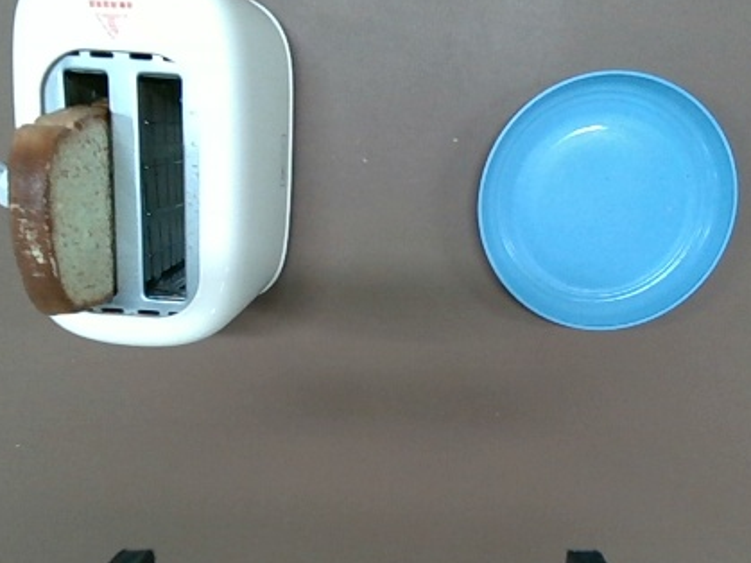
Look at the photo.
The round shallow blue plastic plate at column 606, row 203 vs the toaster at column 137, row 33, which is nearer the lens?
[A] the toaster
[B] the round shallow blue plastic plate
[A]

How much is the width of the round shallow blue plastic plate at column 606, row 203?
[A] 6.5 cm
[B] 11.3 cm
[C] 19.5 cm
[C]

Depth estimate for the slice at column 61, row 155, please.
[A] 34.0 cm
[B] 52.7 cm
[A]

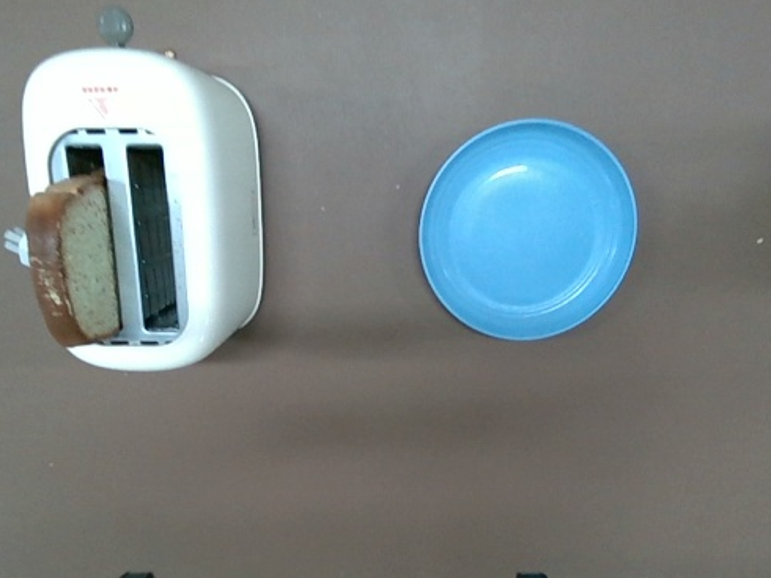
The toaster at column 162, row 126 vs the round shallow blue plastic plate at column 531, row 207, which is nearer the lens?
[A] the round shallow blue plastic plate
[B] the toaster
[B]

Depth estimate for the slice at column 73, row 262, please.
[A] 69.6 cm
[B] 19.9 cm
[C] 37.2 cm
[C]

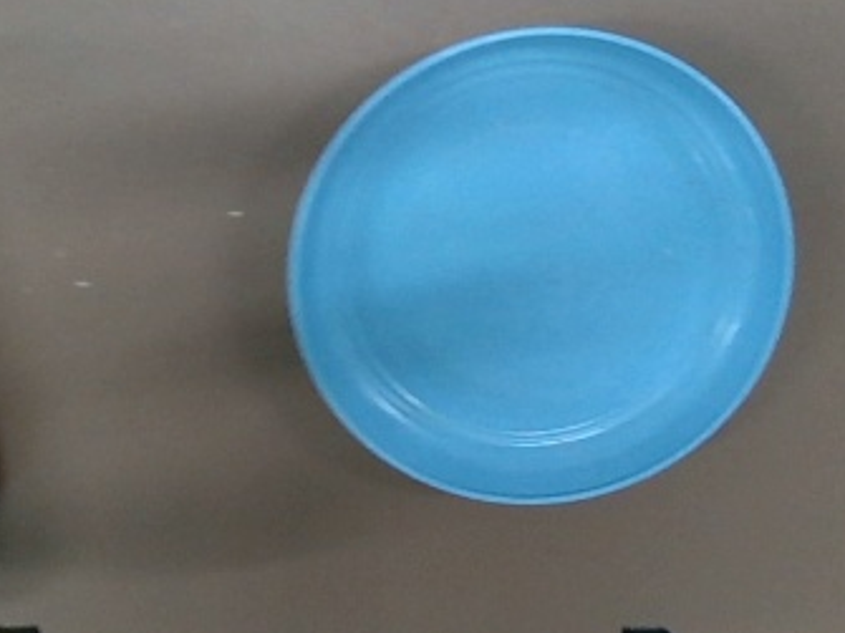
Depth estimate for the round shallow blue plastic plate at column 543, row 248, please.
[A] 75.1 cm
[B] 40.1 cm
[B]

